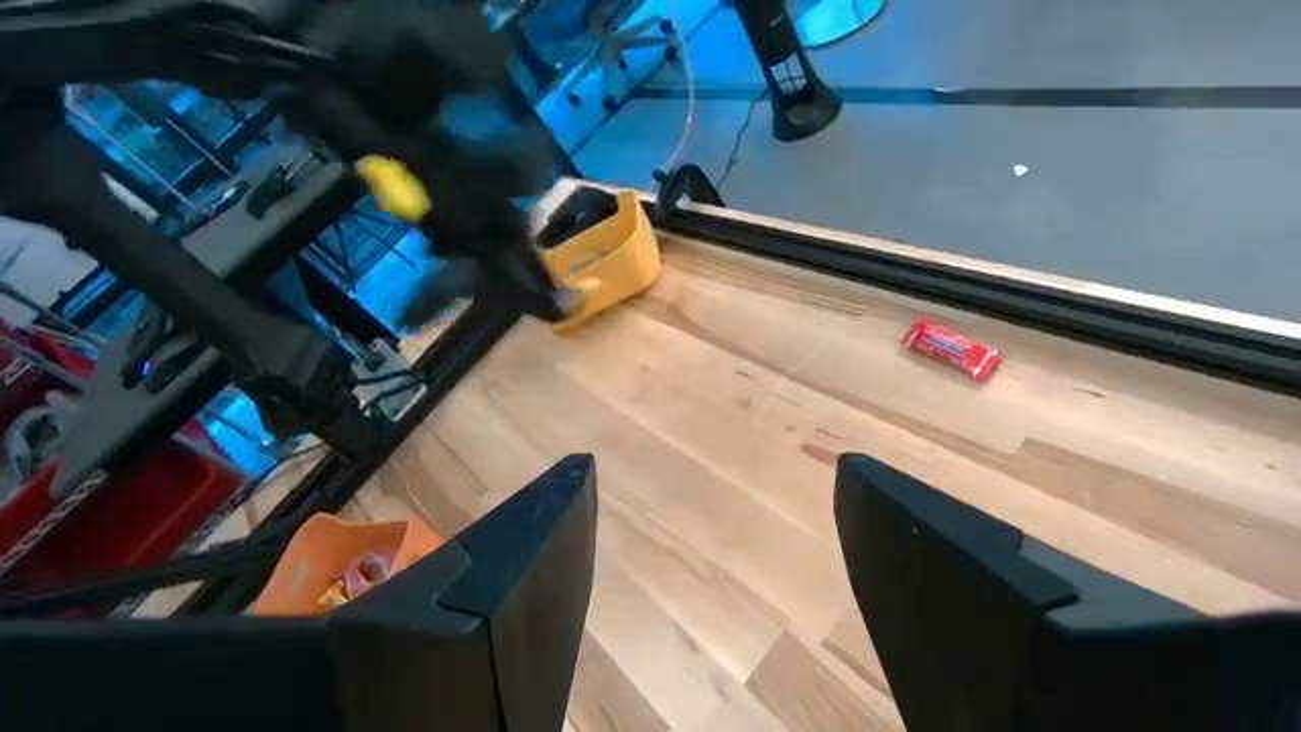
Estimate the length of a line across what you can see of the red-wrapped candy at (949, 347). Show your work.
Physical size ~ 6.2 cm
Edges: (910, 328), (994, 369)
Size in pixels = sqrt((994 - 910)**2 + (369 - 328)**2) = 93 px
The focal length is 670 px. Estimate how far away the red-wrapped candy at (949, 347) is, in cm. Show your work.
Distance from the camera = focal length * physical size / size in pixels = 670 * 6.2 / 93 = 44.7 cm
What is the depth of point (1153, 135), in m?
1.533
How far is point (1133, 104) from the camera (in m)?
1.624
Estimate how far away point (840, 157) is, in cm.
210.8
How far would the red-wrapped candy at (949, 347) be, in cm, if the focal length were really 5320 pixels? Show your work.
Distance from the camera = focal length * physical size / size in pixels = 5320 * 6.2 / 93 = 354.7 cm
